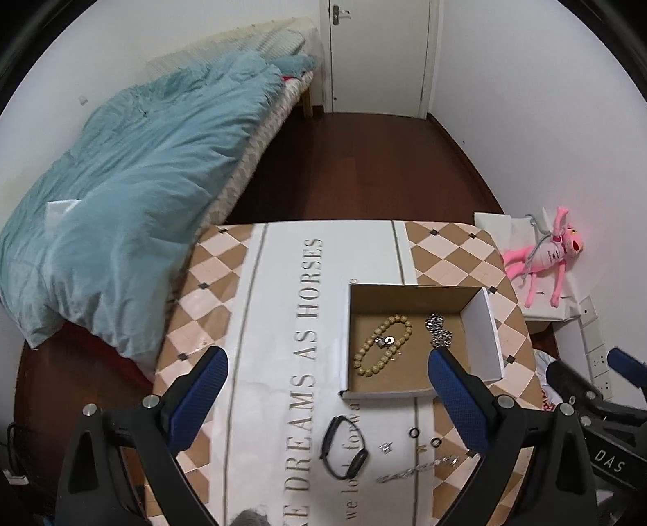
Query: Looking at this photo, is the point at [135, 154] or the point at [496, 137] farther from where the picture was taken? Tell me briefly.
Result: I think the point at [496, 137].
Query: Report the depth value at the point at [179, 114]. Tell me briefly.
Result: It's 67.1 centimetres away.
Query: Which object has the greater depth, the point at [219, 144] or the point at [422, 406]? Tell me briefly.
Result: The point at [219, 144] sits farther back.
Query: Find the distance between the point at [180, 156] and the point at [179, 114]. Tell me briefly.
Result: roughly 47.3 centimetres
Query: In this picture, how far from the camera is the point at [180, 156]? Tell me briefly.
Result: I'd say 40.8 centimetres.
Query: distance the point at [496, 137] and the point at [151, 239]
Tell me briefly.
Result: 146.3 centimetres or so.
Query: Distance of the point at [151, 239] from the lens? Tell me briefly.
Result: That's 30.8 centimetres.
